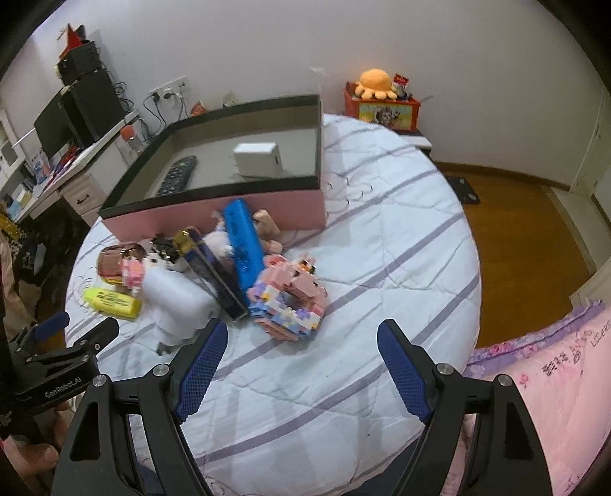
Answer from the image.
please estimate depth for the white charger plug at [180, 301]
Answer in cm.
about 14.8 cm
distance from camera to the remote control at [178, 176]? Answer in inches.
about 11.2 in
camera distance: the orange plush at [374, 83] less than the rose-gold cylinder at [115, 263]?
no
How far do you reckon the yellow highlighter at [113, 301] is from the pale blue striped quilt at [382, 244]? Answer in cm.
about 27.7 cm
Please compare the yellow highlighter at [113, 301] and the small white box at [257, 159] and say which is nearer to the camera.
the yellow highlighter
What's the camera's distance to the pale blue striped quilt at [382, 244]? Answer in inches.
about 7.9 in
